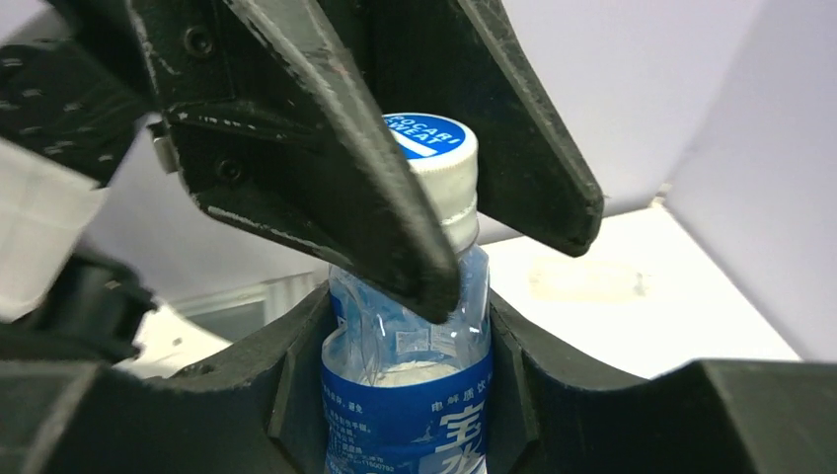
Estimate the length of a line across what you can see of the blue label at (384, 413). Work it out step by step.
True size ≈ 3.8 cm
Edge pixels: (326, 413), (485, 413)
Apparent size = 485 − 326 = 159 px
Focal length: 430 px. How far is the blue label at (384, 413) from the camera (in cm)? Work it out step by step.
Depth = focal length × true size / apparent size = 430 × 3.8 / 159 = 10.3 cm
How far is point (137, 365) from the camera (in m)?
0.38
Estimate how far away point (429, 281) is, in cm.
6.9
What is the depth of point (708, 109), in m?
0.74
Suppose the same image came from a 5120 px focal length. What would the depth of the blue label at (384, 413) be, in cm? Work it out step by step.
Depth = focal length × true size / apparent size = 5120 × 3.8 / 159 = 122.4 cm
